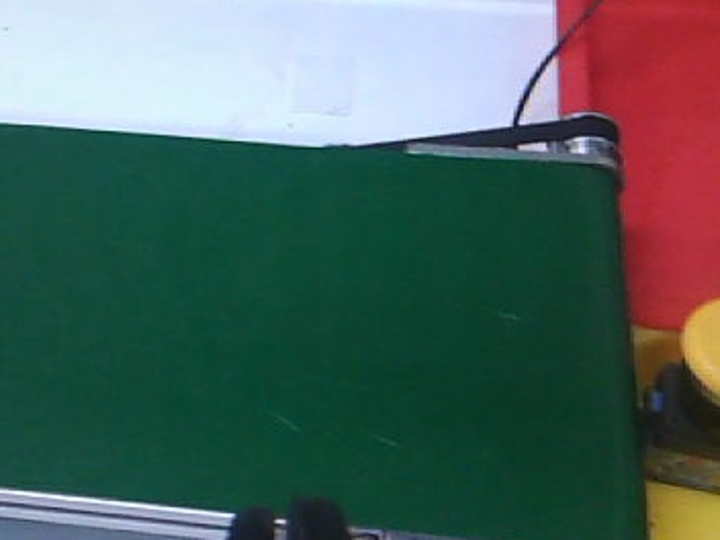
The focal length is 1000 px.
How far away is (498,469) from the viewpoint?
30.5 cm

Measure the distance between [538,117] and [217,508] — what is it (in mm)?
269

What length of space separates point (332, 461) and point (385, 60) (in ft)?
0.867

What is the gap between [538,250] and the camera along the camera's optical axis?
354 millimetres

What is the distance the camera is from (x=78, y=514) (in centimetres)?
30.3

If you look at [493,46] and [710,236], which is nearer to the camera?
[710,236]

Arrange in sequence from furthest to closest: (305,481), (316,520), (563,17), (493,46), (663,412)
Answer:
1. (493,46)
2. (563,17)
3. (663,412)
4. (305,481)
5. (316,520)

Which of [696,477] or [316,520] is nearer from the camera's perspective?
[316,520]

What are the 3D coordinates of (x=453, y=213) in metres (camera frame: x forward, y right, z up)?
(0.363, 0.033, 0.020)

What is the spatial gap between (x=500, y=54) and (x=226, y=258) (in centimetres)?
22.9

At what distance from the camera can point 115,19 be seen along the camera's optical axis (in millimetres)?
527

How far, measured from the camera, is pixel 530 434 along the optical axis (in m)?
0.313

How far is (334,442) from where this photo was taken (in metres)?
0.309

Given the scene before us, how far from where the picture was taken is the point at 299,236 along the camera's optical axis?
0.355m

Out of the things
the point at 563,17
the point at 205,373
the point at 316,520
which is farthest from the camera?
the point at 563,17

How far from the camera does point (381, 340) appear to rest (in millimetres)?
331

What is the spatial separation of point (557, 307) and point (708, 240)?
0.138 m

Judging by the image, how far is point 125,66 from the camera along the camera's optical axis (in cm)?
50.5

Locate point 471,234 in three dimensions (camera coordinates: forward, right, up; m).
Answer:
(0.358, 0.039, 0.012)

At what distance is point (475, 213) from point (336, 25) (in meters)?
0.203

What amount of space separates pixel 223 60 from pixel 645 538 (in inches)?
12.57

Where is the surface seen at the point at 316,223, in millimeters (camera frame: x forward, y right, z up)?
(358, -16, 16)

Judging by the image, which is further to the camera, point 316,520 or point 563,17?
point 563,17
